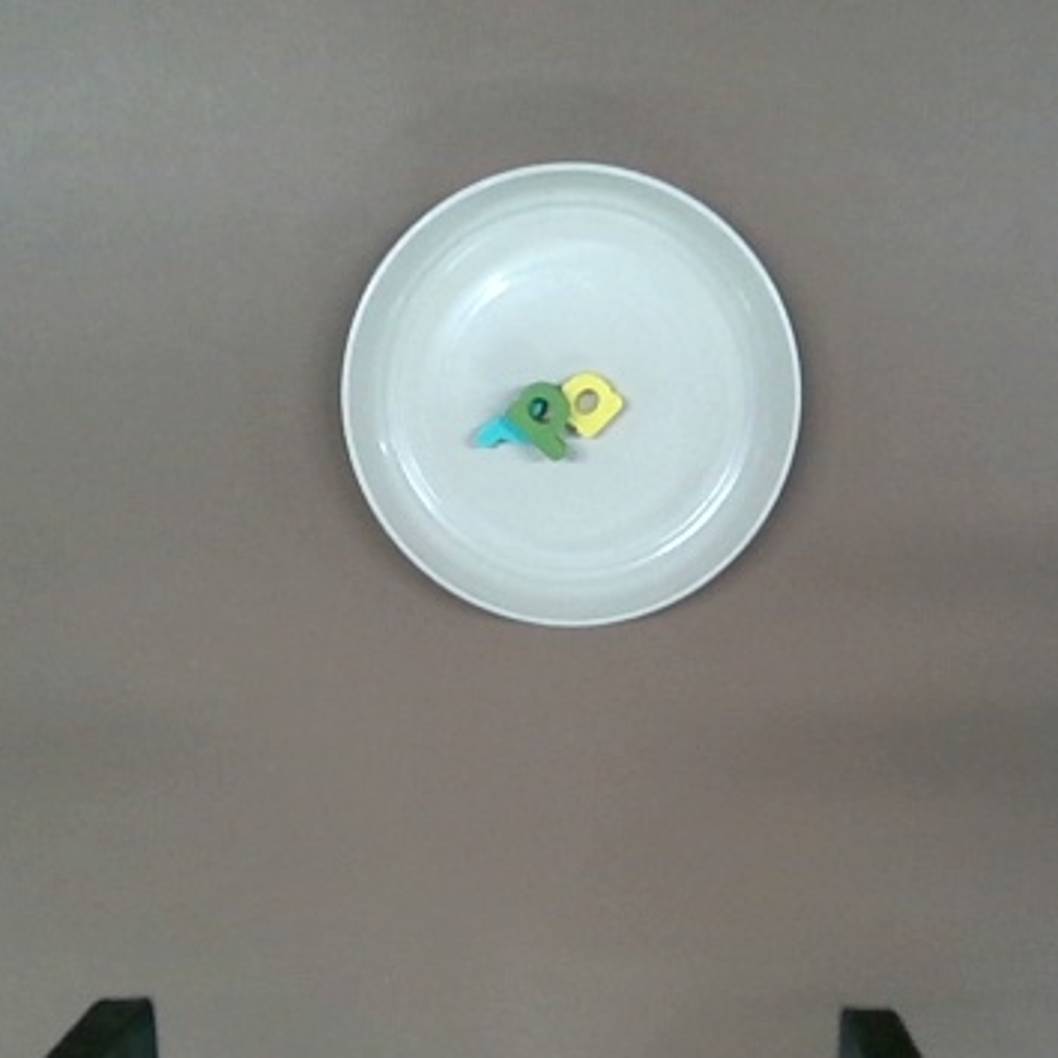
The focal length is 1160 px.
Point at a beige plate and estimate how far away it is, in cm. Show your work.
Position in the image: (488, 276)
Endpoints: (339, 396), (802, 396)
Size in the image = 802 − 339 = 463 px
True size ≈ 20.0 cm
Depth = focal length × true size ÷ size in the image = 1160 × 20.0 ÷ 463 = 50.1 cm
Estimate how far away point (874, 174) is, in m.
0.496
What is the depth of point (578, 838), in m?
0.584
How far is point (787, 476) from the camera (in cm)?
53.2
